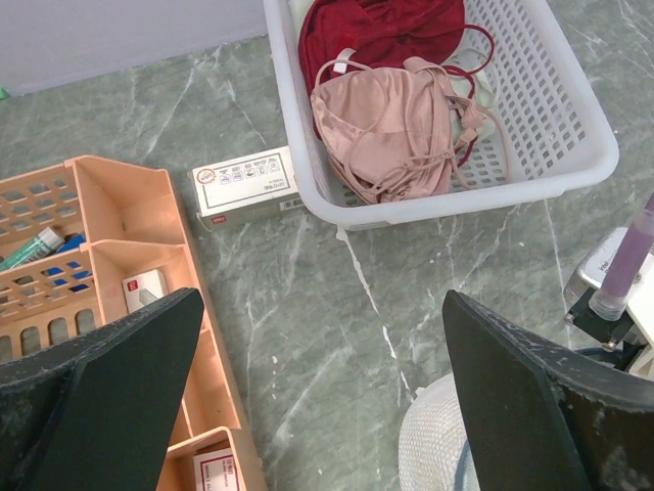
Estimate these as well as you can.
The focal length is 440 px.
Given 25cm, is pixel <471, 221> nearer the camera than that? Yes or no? No.
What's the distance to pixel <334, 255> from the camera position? 42.7cm.
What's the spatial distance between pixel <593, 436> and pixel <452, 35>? 52.5cm.
